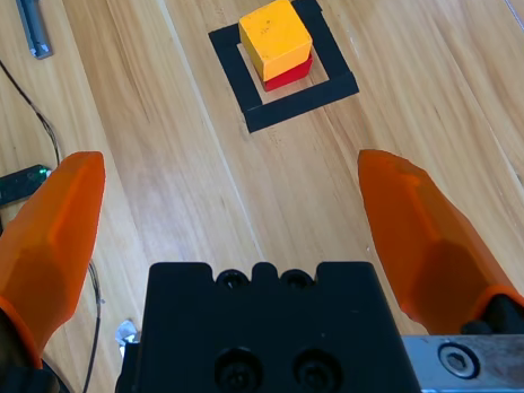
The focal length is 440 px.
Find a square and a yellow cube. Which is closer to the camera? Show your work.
Square: at (261, 115), depth ~ 38.7 cm
Yellow cube: at (276, 38), depth ~ 31.7 cm
Depths: 31.7 < 38.7
Closer to the camera: yellow cube
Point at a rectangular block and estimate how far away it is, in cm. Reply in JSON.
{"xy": [300, 70], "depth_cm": 36.5}
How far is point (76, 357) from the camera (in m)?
0.36
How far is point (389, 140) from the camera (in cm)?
37.3
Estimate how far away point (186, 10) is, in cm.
41.4
